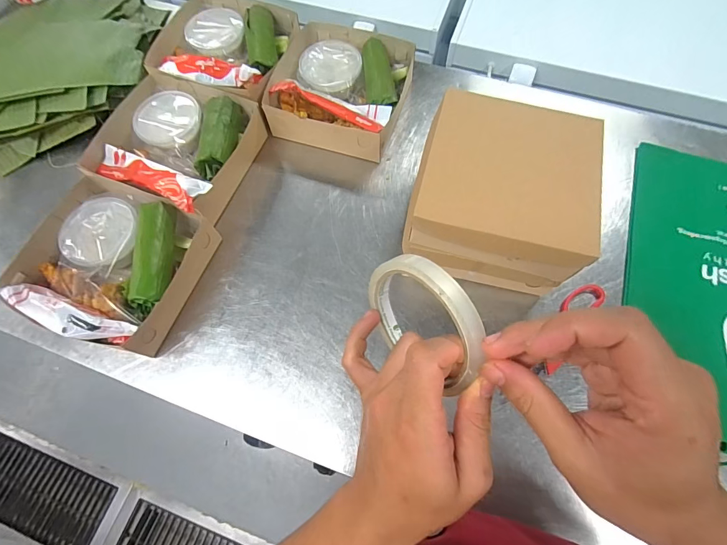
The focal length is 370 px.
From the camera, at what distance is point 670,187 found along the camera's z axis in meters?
0.586

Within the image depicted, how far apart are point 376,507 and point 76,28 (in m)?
0.937

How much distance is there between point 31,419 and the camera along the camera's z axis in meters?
1.339

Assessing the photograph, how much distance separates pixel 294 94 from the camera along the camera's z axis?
60.2 cm

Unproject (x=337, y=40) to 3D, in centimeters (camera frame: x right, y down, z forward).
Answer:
(-4.4, -39.9, 63.5)

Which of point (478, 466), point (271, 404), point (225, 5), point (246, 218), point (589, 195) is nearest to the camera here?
point (478, 466)

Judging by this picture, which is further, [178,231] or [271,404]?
[178,231]

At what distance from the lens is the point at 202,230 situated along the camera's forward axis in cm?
51.5

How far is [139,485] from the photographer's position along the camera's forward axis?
125.5 centimetres

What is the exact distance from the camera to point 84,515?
1246 mm

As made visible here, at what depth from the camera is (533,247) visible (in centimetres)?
40.0

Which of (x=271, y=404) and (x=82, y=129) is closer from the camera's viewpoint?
(x=271, y=404)

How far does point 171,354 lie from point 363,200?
0.360m

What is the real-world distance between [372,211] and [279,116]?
0.216 metres

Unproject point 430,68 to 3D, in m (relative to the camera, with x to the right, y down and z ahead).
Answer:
(0.126, -0.385, 0.698)

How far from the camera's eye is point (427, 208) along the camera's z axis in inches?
16.39

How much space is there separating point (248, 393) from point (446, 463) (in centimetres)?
35.2

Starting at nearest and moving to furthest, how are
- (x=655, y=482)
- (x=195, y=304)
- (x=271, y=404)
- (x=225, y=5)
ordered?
1. (x=655, y=482)
2. (x=271, y=404)
3. (x=195, y=304)
4. (x=225, y=5)

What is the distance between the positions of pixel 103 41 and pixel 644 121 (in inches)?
37.84

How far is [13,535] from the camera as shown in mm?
1248

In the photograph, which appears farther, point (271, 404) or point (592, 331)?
point (271, 404)

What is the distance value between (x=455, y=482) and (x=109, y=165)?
644 millimetres

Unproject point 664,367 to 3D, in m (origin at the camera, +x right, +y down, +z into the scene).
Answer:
(0.119, 0.038, 0.147)
